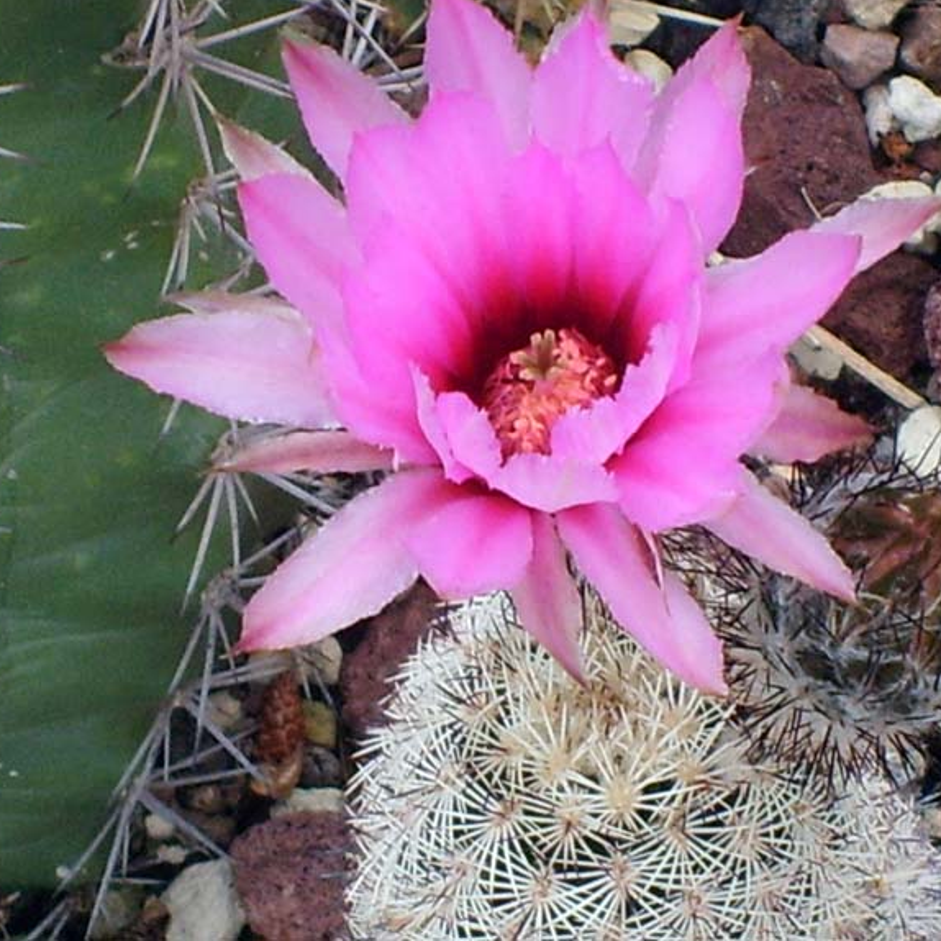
* **which nearer the globular cactus at pixel (874, 640) vs the spot at (81, 713):** The globular cactus at pixel (874, 640)
* **the pink petal at pixel (233, 363) z-depth:** 27.3 centimetres
* **the spot at (153, 438) vs the spot at (481, 377) closest:** The spot at (481, 377)
* **the flower center at pixel (545, 387)–the pink petal at pixel (233, 363) distance:** 3.4 centimetres
* **the flower center depth:** 28.4 centimetres
* **the spot at (250, 312) range from camera:** 27.5 centimetres
